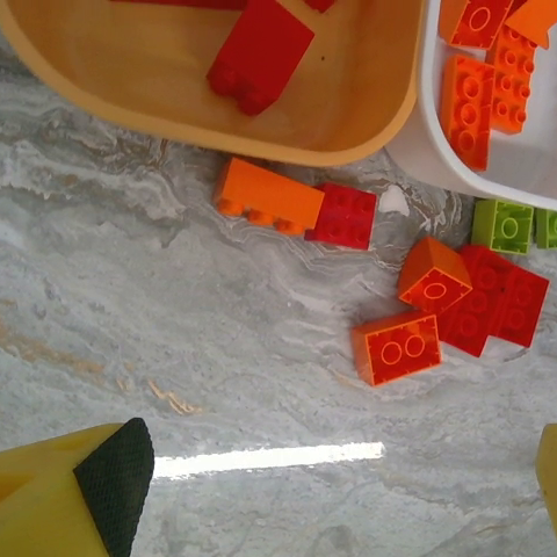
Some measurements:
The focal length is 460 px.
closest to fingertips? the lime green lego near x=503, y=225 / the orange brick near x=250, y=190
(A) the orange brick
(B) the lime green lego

A

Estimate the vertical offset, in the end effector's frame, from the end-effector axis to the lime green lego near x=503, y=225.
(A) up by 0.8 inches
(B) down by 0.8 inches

B

